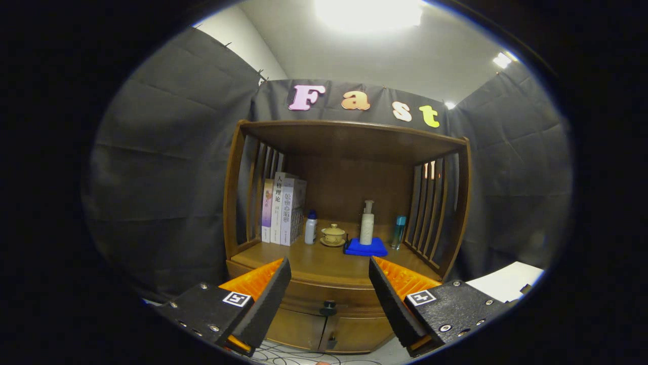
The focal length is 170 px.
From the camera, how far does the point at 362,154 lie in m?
0.56

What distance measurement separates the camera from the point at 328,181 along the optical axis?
2.299 ft

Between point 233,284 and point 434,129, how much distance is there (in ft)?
5.75

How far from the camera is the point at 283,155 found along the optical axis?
679 millimetres

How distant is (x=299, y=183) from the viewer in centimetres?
60.3

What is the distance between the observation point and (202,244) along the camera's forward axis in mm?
729

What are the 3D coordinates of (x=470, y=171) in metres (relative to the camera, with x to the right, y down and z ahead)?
(0.324, -0.047, 0.274)

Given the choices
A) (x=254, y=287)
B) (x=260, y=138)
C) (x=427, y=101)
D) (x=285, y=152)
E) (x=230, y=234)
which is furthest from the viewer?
(x=427, y=101)

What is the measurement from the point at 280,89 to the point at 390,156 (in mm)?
1415

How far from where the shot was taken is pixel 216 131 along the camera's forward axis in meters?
0.85

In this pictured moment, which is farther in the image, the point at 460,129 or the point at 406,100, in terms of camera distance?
the point at 406,100

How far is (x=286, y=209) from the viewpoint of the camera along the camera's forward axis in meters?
0.54

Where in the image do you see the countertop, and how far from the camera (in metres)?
[324, 261], 0.431 metres

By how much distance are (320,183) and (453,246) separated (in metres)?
0.56

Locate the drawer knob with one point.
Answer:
[329, 306]

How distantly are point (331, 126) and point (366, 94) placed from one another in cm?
134.8

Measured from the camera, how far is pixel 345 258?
0.46 m

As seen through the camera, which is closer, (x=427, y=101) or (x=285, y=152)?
(x=285, y=152)

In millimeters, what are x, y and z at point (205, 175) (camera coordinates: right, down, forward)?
(-732, -93, 793)
